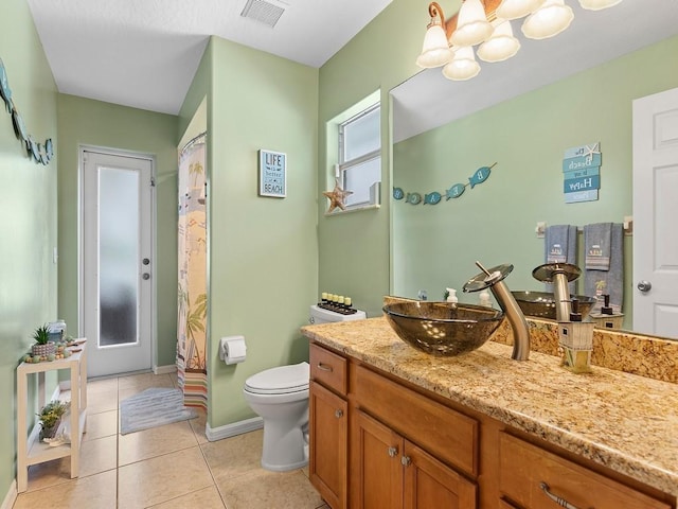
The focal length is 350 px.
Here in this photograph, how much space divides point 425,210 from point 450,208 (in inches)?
7.4

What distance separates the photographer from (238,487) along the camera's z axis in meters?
1.77

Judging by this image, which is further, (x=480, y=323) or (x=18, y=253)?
(x=18, y=253)

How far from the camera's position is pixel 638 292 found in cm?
100

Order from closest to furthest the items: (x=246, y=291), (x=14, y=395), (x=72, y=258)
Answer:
(x=14, y=395), (x=246, y=291), (x=72, y=258)

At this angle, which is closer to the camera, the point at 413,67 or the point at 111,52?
the point at 413,67

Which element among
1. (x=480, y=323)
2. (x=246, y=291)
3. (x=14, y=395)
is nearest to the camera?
(x=480, y=323)

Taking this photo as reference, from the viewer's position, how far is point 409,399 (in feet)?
3.45

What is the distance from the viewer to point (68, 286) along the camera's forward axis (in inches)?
125

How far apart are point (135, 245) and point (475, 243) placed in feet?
11.1

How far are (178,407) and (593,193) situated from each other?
9.69 feet

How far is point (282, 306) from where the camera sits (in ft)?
8.38

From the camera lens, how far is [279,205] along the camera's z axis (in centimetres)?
253

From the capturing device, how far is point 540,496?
713 millimetres

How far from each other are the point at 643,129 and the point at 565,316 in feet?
1.86

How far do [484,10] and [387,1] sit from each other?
0.74m

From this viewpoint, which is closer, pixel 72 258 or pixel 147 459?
pixel 147 459

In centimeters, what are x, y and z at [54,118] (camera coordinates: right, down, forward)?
(-239, -114, 291)

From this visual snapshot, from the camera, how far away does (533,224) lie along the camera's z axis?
4.09 ft

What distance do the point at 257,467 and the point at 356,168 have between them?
1921 mm

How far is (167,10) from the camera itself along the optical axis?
205 centimetres

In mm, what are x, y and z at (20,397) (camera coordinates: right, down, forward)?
(-1557, 697, 1695)

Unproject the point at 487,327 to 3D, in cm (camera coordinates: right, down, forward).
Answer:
(45, 22, 104)
